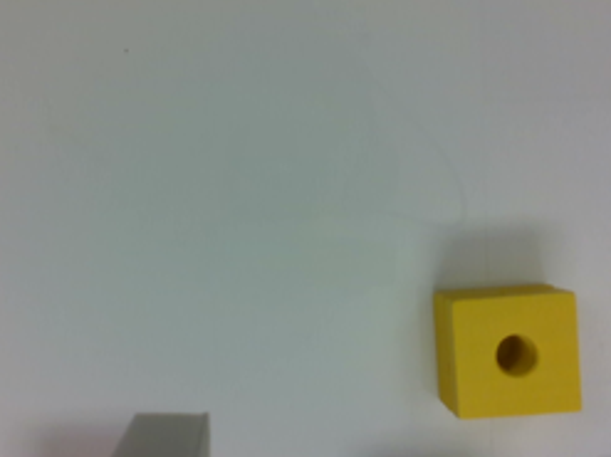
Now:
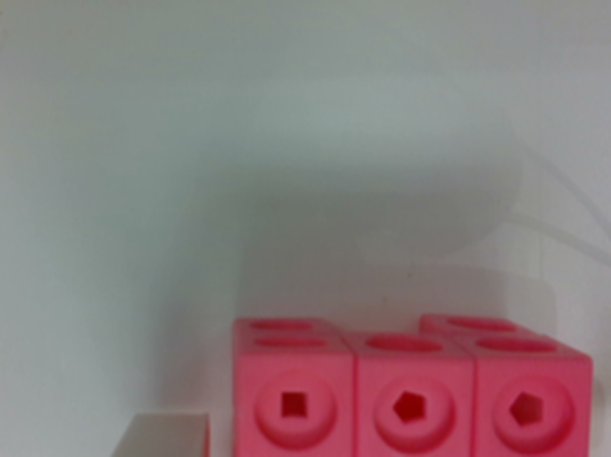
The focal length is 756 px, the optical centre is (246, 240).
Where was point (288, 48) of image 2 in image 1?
[51, 371]
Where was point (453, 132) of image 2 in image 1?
[133, 408]
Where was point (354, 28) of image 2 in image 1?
[83, 361]
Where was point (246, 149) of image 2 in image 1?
[32, 419]
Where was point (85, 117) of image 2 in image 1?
out of view
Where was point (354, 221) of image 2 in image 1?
[86, 452]
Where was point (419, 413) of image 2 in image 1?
out of view
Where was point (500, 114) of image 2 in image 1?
[155, 400]
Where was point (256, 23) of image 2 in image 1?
[35, 360]
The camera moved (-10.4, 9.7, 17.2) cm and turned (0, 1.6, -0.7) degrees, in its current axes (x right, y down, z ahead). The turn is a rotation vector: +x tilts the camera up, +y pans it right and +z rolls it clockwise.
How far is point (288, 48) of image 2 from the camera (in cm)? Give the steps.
In image 1: (51, 371)
Lens distortion: small
Without the rotation = (51, 371) rotated by (0, -1.6, 0.7) degrees = (27, 369)
Shift in y = 369 - 48 = 321 px
Pixels from centre = 369 - 240 = 129 px
Depth = (focal length × move down - pixels from centre × move ahead) / shift = (756 × 9.7 - 129 × 17.2) / 321 = (7333.2 - 2218.8) / 321 = 5114.4 / 321 = 15.9 cm
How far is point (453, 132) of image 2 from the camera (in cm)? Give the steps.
In image 1: (133, 408)
Lens distortion: small
Without the rotation = (133, 408) rotated by (0, -1.6, 0.7) degrees = (109, 407)
Shift in x = 109 - 453 = -344 px
Pixels from centre = 109 - 246 = -137 px
Depth = (focal length × move right - pixels from centre × move ahead) / shift = (756 × (-10.4) - (-137) × 17.2) / (-344) = (-7862.4 - (-2356.4)) / (-344) = -5506 / (-344) = 16.0 cm
